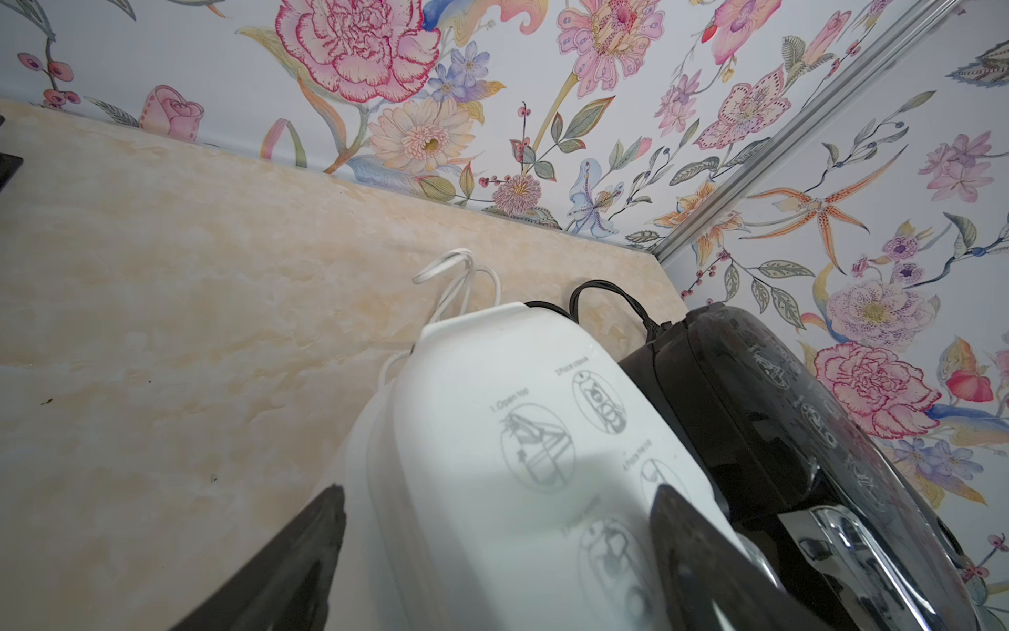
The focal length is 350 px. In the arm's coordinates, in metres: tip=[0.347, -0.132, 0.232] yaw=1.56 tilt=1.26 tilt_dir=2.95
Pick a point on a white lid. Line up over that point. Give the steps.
White lid: at (507, 416)
Going straight down, the gripper lands at: (500, 507)
Error right in the picture ~ -0.006 m
Error up in the picture ~ 0.017 m
Picture right, in the arm's axes = (cos(yaw), sin(yaw)) = (cos(1.56), sin(1.56)) = (0.011, 1.000)
Picture up, in the arm's axes = (-sin(yaw), cos(yaw)) = (-1.000, 0.011)
Move = error right * picture right + error up * picture up = -0.006 * (0.011, 1.000) + 0.017 * (-1.000, 0.011) = (-0.017, -0.006) m
New position = tip + move = (0.347, -0.132) + (-0.017, -0.006) = (0.330, -0.138) m
Distance to move = sqrt((-0.017)**2 + (-0.006)**2) = 0.018 m
Lined up already (within 0.02 m)? 0.018 < 0.02, so yes
